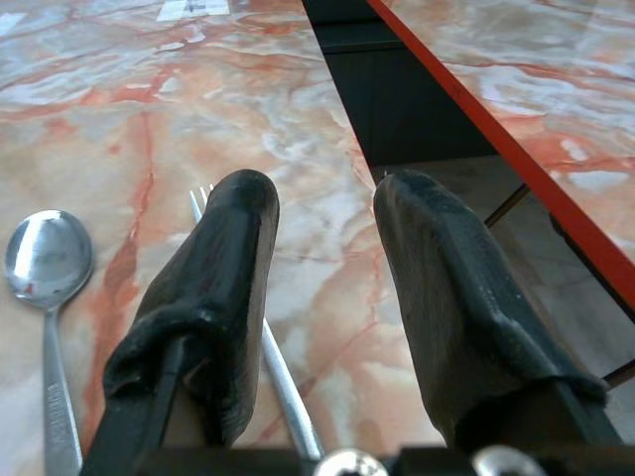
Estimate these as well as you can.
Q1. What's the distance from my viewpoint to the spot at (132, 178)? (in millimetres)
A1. Around 266 millimetres

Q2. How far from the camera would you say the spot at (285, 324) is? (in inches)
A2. Around 7.0 inches

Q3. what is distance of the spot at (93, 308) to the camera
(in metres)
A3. Around 0.188 metres

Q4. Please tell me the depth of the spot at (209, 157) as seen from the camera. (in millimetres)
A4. Around 283 millimetres

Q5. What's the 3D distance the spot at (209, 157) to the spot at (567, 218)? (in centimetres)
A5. Around 23.2 centimetres

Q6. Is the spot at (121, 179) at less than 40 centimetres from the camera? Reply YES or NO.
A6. YES

